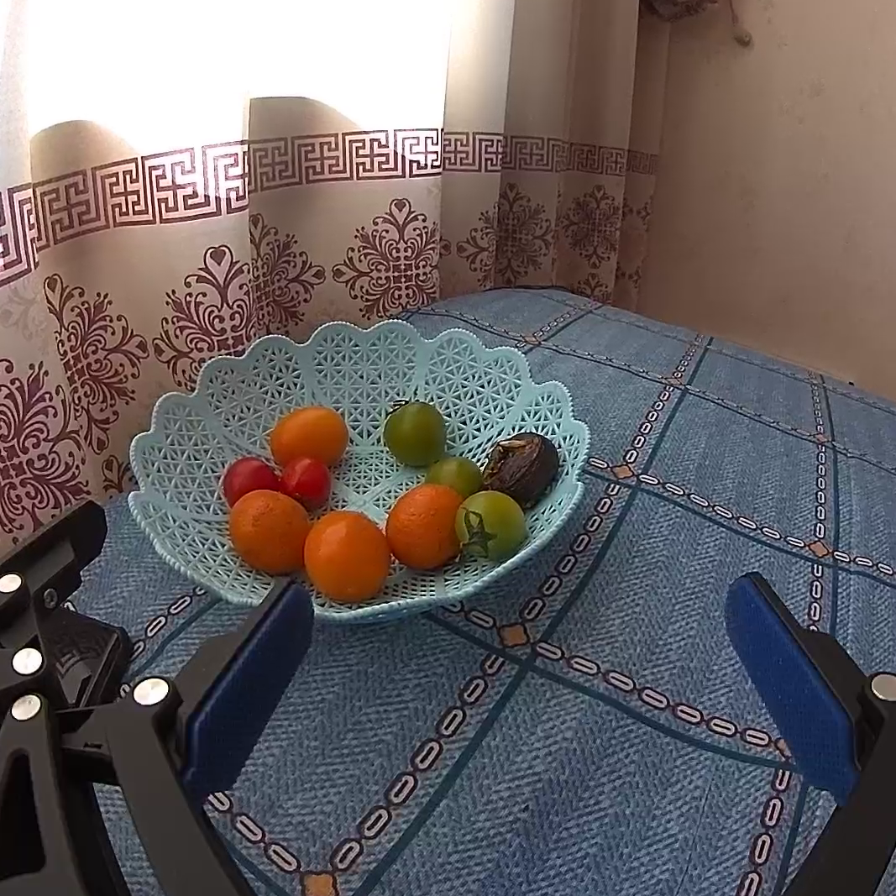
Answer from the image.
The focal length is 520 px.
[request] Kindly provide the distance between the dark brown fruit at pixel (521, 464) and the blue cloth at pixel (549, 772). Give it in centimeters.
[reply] About 12.9cm apart.
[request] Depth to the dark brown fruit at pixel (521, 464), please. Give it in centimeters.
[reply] 22.9cm, roughly.
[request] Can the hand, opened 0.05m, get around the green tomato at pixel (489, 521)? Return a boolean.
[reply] True
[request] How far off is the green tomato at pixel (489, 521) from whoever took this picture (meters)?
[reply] About 0.198m from the camera.
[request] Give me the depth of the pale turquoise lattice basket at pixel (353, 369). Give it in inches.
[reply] Estimated at 12.4in.
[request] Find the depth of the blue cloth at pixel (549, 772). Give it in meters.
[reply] It's 0.153m away.
